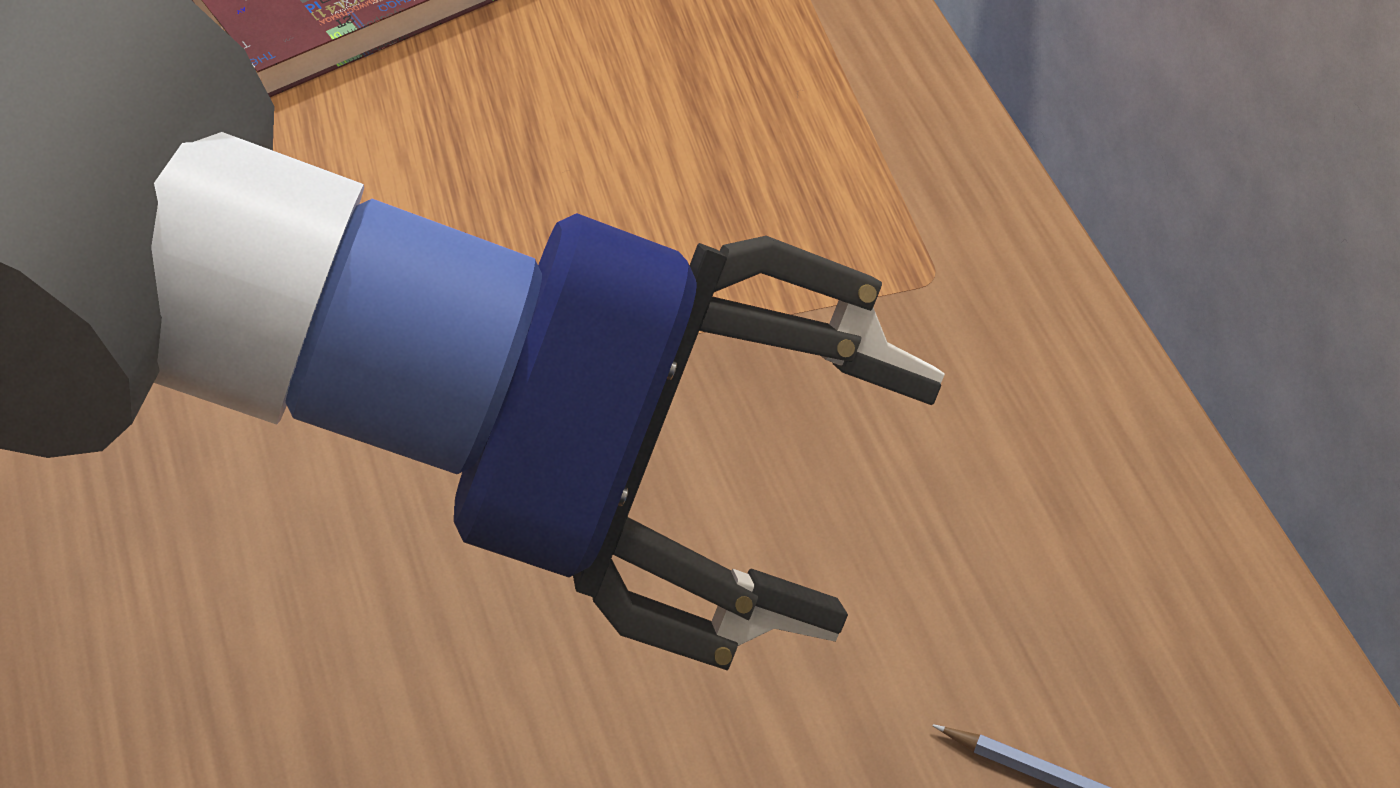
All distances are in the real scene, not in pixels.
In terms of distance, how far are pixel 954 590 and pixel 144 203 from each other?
1.112 feet

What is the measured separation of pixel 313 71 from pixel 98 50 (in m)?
0.391

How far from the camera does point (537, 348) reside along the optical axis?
1.402ft

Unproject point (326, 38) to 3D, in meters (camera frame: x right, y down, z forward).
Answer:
(-0.165, -0.157, 0.787)

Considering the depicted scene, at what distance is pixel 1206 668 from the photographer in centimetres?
62.1

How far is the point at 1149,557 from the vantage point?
64.8 centimetres

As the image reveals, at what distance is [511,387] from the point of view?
16.96 inches

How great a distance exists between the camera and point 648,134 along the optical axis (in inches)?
30.60

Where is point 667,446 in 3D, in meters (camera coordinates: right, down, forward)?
(-0.012, 0.020, 0.676)

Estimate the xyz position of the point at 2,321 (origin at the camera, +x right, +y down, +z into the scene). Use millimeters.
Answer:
(-154, -16, 394)

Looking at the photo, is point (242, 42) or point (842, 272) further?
point (242, 42)

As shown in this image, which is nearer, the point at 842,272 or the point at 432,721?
the point at 842,272

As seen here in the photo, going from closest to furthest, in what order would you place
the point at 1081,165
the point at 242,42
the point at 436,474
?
the point at 436,474
the point at 242,42
the point at 1081,165

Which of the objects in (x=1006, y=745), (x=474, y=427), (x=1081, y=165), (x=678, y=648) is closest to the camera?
(x=474, y=427)

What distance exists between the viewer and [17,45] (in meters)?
0.408

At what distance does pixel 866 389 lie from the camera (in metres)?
0.694

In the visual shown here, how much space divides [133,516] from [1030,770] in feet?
1.097

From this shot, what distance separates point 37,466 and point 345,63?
0.781 feet

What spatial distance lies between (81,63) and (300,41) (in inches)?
15.26

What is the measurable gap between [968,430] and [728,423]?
0.302ft

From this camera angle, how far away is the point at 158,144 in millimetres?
413

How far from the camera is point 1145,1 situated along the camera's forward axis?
1.178 meters

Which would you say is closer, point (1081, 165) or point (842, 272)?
point (842, 272)
